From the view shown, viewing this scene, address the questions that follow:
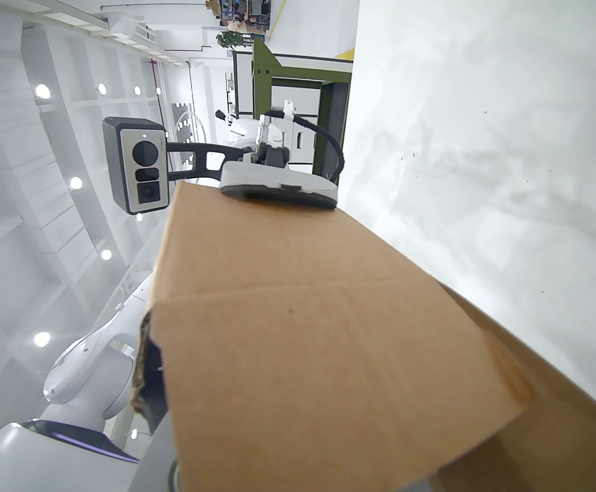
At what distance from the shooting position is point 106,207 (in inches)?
168.10

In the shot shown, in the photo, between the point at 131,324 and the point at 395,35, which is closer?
the point at 395,35

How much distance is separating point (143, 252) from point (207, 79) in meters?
4.41

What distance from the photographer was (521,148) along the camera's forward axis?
15.5 cm

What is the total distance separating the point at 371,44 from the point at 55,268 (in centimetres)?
521.0

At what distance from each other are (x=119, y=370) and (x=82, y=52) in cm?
588.5

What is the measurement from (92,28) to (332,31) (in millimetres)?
4628

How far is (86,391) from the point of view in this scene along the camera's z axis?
0.32m

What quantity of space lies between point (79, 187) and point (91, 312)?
2.31 metres

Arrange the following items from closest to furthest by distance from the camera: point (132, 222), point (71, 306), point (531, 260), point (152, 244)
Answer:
1. point (531, 260)
2. point (71, 306)
3. point (132, 222)
4. point (152, 244)

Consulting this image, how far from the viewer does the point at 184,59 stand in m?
5.06

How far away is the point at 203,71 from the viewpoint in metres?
5.09

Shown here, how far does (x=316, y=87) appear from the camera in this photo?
2.994ft

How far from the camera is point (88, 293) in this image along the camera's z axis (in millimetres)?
3868

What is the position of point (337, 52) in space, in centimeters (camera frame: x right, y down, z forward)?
(34.3, -137.4, 161.0)

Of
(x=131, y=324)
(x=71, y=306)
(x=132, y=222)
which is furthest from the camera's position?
(x=132, y=222)

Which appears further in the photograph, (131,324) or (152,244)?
(152,244)

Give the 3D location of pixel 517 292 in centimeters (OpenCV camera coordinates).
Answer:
(18.6, 4.8, 16.8)

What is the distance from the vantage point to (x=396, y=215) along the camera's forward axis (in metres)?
0.33

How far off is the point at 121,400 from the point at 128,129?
452mm

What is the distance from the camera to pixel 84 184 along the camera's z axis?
3929 mm

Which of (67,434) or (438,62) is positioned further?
(67,434)

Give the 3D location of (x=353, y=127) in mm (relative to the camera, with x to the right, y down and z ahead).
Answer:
(118, -208, 425)
